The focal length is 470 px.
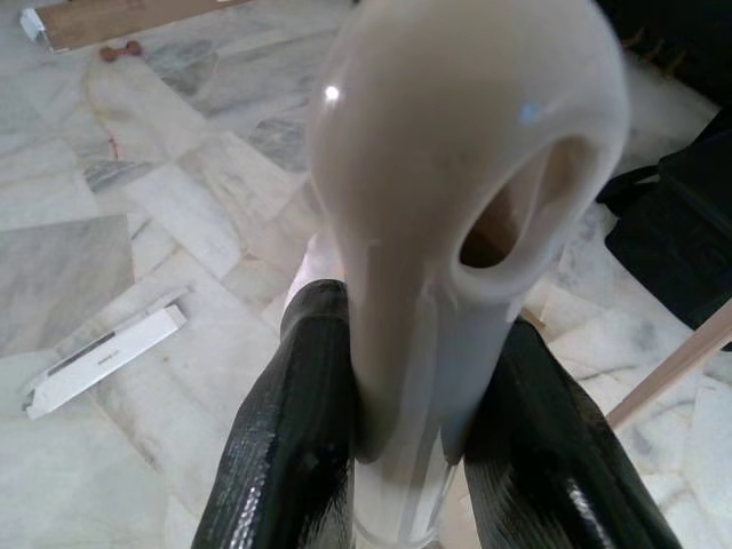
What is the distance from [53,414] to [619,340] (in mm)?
1078

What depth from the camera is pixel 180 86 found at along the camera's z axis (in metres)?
1.24

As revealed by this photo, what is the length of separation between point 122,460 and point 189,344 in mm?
218

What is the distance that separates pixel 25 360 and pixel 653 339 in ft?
4.00

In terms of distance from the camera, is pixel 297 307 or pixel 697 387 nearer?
pixel 297 307

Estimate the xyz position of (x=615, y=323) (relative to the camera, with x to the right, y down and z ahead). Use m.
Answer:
(0.505, 0.103, 0.968)

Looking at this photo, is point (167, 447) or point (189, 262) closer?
point (167, 447)

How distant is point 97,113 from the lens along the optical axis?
1171mm

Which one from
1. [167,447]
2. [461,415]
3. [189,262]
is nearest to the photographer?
[461,415]

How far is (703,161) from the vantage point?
879 millimetres

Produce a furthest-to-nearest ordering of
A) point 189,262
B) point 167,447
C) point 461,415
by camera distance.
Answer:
point 189,262 → point 167,447 → point 461,415

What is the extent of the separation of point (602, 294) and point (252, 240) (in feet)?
2.51

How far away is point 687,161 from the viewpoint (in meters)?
0.88

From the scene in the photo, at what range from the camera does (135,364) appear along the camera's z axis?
851 mm

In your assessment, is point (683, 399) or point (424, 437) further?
point (683, 399)

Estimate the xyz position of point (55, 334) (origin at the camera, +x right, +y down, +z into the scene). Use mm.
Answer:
(-602, 115, 870)

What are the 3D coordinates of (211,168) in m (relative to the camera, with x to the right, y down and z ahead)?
(-0.386, -0.249, 1.098)

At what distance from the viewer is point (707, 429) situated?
87.4 cm

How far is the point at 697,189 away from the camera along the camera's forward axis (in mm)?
843

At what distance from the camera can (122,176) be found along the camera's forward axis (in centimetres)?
106.8

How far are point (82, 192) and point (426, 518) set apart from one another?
1.18 m

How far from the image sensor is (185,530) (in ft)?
2.38

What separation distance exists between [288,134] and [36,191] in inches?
23.07
